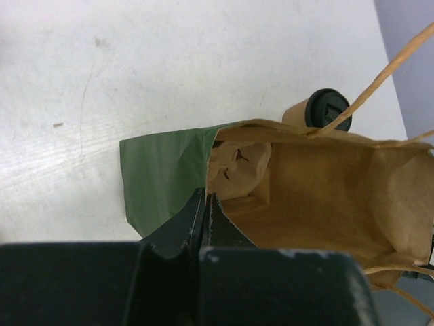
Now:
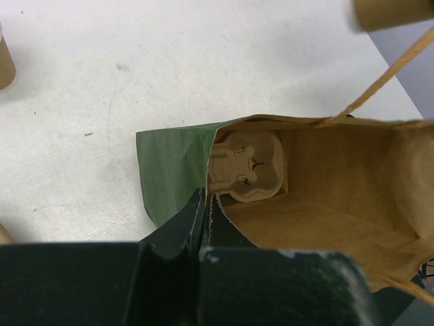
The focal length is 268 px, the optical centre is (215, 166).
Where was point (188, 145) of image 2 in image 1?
moved
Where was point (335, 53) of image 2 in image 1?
[340, 50]
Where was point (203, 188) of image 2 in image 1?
on the gripper
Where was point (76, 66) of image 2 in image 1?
[45, 35]
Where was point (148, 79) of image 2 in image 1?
[132, 62]
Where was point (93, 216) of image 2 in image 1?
[60, 216]
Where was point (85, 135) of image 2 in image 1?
[53, 125]
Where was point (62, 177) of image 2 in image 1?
[26, 173]
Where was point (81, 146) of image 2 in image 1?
[48, 138]
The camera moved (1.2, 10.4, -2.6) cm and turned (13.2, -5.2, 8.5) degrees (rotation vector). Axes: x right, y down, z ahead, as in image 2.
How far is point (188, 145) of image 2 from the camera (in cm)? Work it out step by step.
In image 1: it moved, so can't triangulate
Estimated depth: about 15.8 cm
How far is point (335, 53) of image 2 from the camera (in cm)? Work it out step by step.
In image 1: (340, 50)
Lens distortion: small
Without the rotation = (340, 50) rotated by (-13.2, 5.2, -8.5) degrees = (346, 96)
Disparity in y = 96 - 53 = 43 px
Pixels from centre = 96 - 166 = -70 px
Depth = (focal length * move down - pixels from centre * move ahead) / disparity = (268 * 10.4 - (-70) * (-2.6)) / 43 = (2787.2 - 182) / 43 = 2605.2 / 43 = 60.6 cm
